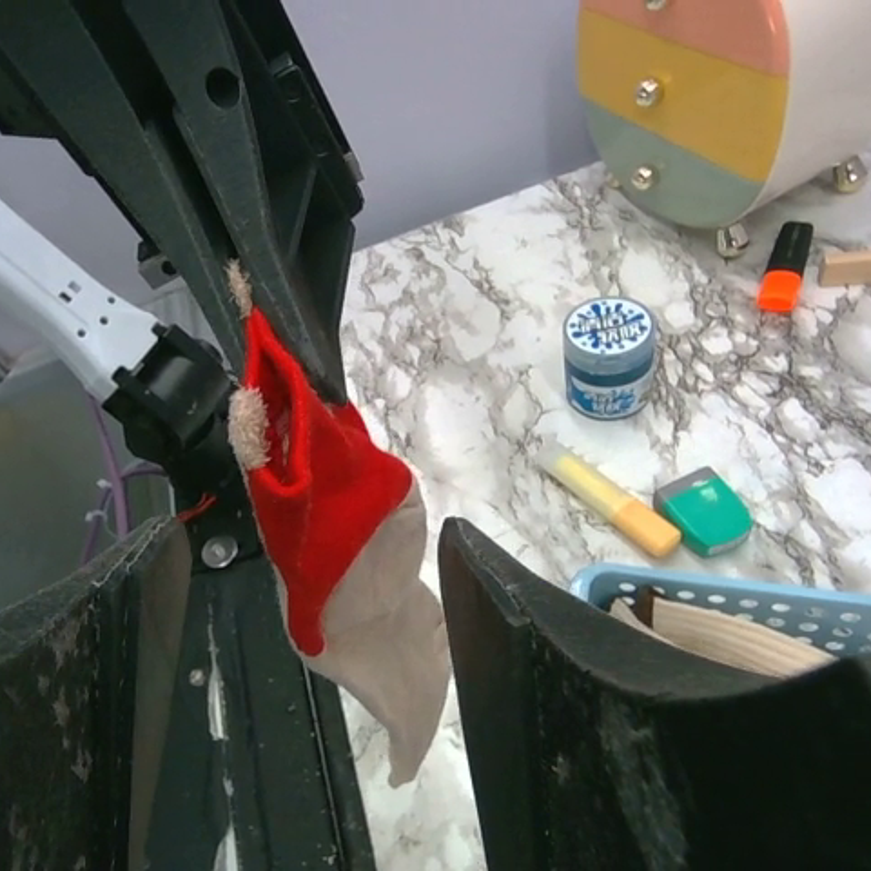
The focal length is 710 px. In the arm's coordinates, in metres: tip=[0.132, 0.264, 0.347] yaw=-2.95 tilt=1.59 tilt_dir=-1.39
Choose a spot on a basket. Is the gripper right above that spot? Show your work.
Basket: at (850, 625)
Spot straight below the gripper: (309, 533)
Offset right in the picture ≈ 0.201 m
Offset up in the picture ≈ 0.079 m (as if seen from straight overhead; perspective puts the point's pixel below the landing spot)
Picture right, in the arm's axes = (cos(yaw), sin(yaw)) = (cos(-2.95), sin(-2.95)) = (-0.982, -0.190)
Picture up, in the arm's axes = (-sin(yaw), cos(yaw)) = (0.190, -0.982)
Move = offset right · picture right + offset up · picture up = 0.201 · (-0.982, -0.190) + 0.079 · (0.190, -0.982) = (-0.182, -0.116) m
New position = tip + move = (0.132, 0.264) + (-0.182, -0.116) = (-0.050, 0.148) m
Length of the move = √((-0.182)² + (-0.116)²) = 0.216 m
Lined up (within 0.02 m)? 0.216 ≥ 0.02, so no
